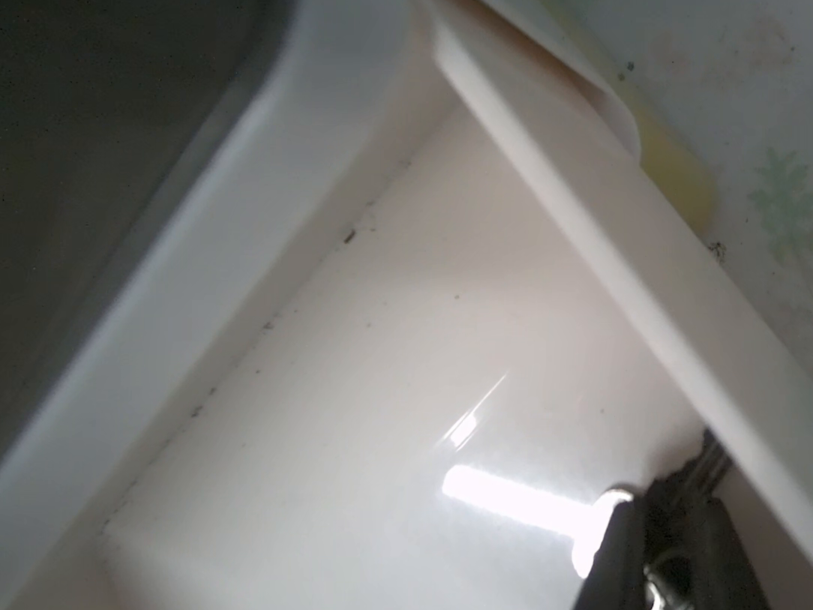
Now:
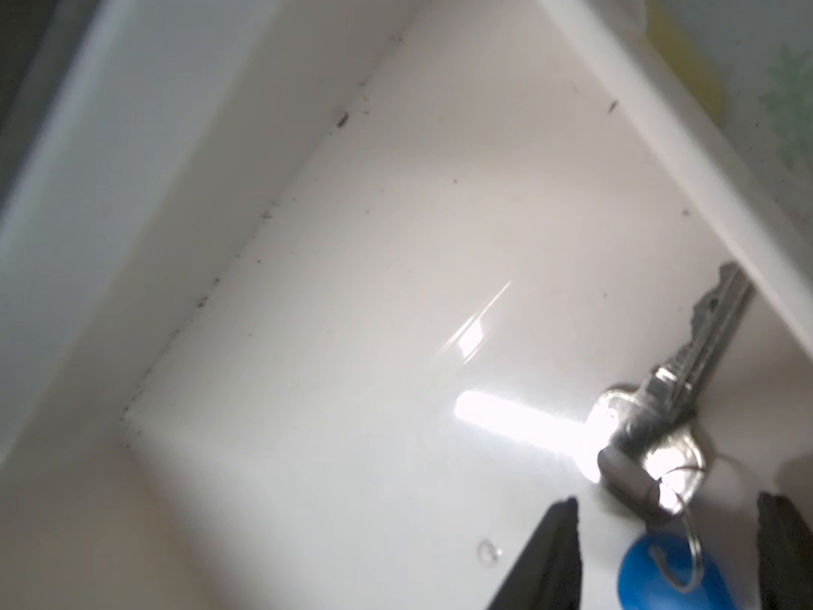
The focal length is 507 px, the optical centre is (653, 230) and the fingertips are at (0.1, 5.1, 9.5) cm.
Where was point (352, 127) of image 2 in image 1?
[358, 244]
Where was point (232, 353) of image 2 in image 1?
[222, 461]
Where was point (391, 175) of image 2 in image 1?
[394, 290]
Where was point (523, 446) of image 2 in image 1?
[523, 531]
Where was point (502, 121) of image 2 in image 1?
[503, 235]
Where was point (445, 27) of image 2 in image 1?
[452, 149]
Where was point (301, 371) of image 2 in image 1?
[290, 476]
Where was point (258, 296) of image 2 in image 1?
[252, 401]
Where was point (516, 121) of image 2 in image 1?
[516, 235]
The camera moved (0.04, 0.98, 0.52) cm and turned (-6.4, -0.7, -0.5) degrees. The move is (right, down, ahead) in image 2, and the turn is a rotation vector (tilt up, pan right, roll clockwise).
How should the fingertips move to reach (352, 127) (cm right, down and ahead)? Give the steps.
In image 1: (358, 244)
Lens distortion: small, but non-square pixels can throw off triangulation
Estimated depth ~ 11.0 cm
Right of the camera ~ -6.6 cm
Down from the camera ~ -2.1 cm
Offset = (right, down, depth) - fingertips = (-6.6, -2.1, 11.0) - (0.1, 5.1, 9.5) = (-6.7, -7.2, 1.5) cm
Is that point where the fingertips would close? no
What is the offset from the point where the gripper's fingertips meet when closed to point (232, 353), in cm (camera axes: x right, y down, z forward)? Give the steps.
In image 1: (222, 461)
Lens distortion: small, but non-square pixels can throw off triangulation
Estimated depth ~ 12.8 cm
Right of the camera ~ -10.7 cm
Down from the camera ~ 2.9 cm
Offset = (right, down, depth) - fingertips = (-10.7, 2.9, 12.8) - (0.1, 5.1, 9.5) = (-10.8, -2.2, 3.3) cm
Is that point where the fingertips would close? no
